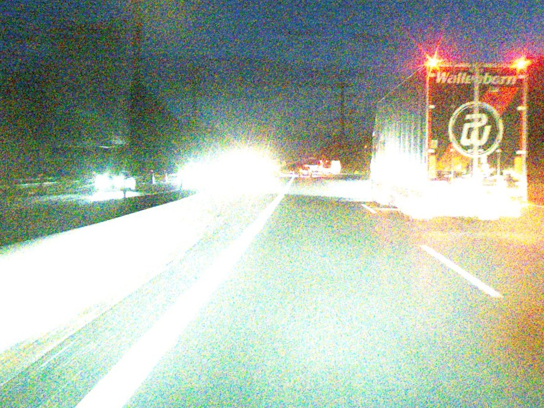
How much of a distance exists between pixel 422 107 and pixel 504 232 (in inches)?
147

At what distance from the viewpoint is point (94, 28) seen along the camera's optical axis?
1396cm

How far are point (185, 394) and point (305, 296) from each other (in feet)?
14.2

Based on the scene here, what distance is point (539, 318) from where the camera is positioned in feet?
27.5

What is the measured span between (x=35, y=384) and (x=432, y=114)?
14.4 metres

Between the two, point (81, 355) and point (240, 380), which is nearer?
point (240, 380)

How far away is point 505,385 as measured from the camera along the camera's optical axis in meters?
5.81

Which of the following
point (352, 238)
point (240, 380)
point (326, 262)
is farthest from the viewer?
point (352, 238)

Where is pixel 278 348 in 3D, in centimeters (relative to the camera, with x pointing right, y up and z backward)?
(6, -117, -697)

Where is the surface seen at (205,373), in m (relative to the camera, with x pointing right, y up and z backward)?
(-0.49, -1.20, -6.15)

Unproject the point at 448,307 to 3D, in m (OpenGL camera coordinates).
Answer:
(1.99, -1.12, -9.14)

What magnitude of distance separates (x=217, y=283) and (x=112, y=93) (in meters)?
4.59

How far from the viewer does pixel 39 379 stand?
6.02 meters

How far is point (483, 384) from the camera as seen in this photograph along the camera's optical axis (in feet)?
19.2

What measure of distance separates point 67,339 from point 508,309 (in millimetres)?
4675

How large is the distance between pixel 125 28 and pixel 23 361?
27.8 feet

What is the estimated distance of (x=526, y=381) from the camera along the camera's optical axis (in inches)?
234

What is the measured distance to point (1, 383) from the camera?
232 inches

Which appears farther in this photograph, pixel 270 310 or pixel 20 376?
pixel 270 310

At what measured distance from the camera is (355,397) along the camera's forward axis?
557cm

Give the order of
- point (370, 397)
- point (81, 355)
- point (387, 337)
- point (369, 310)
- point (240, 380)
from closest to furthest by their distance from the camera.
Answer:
1. point (370, 397)
2. point (240, 380)
3. point (81, 355)
4. point (387, 337)
5. point (369, 310)

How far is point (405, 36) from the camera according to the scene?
18805mm

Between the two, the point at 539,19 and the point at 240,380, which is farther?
the point at 539,19
